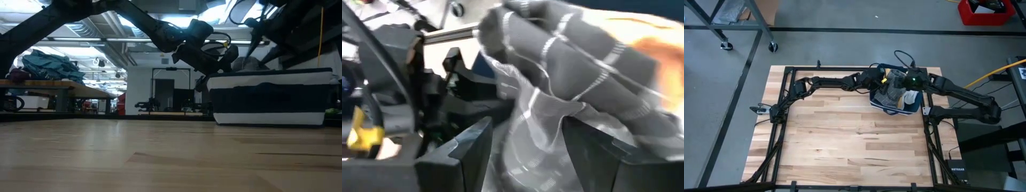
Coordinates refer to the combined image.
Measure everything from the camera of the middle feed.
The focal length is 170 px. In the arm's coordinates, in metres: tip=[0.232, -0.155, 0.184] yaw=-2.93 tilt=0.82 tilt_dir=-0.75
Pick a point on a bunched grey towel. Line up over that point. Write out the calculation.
Bunched grey towel: pixel (566, 69)
Spot straight below the gripper: (535, 126)
Offset right in the picture ≈ 0.028 m
Offset up in the picture ≈ 0.030 m
Picture right, in the arm's axes = (cos(yaw), sin(yaw)) = (cos(-2.93), sin(-2.93)) = (-0.978, -0.210)
Picture up, in the arm's axes = (-sin(yaw), cos(yaw)) = (0.210, -0.978)
Move = offset right × picture right + offset up × picture up = 0.028 × (-0.978, -0.210) + 0.030 × (0.210, -0.978) = (-0.021, -0.035) m
Goal = tip + move = (0.232, -0.155) + (-0.021, -0.035) = (0.211, -0.190) m
Length of the move = √((-0.021)² + (-0.035)²) = 0.041 m
Lined up already (within 0.02 m)? 0.041 ≥ 0.02, so no
